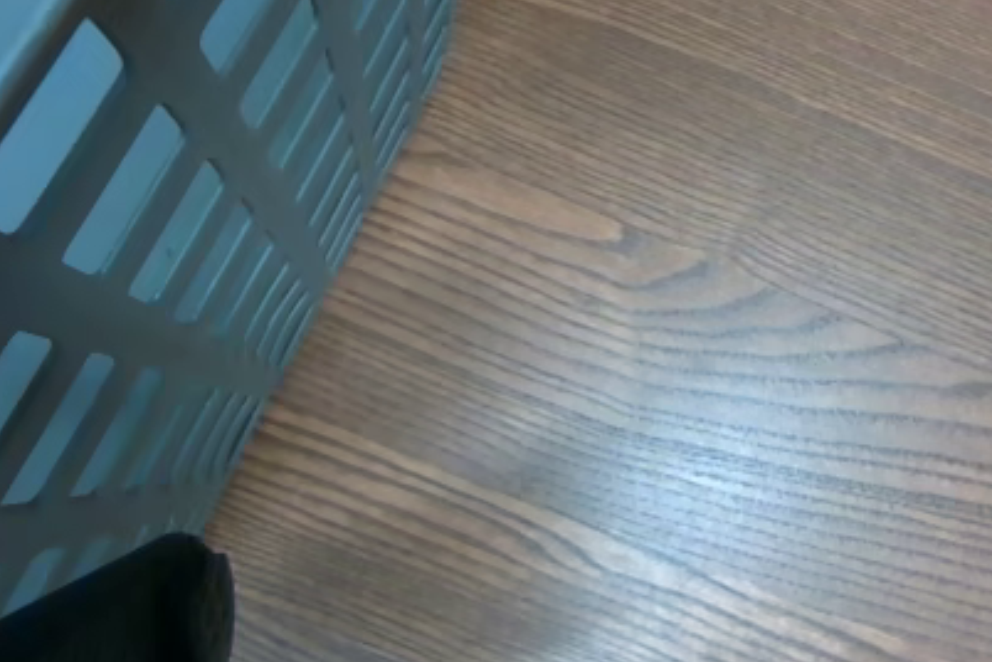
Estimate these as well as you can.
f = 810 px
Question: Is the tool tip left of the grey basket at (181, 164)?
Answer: No

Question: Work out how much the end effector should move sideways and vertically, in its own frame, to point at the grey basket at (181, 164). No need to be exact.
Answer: Left 7 cm / up 3 cm

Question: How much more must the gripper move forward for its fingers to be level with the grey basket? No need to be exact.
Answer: Around 6 cm

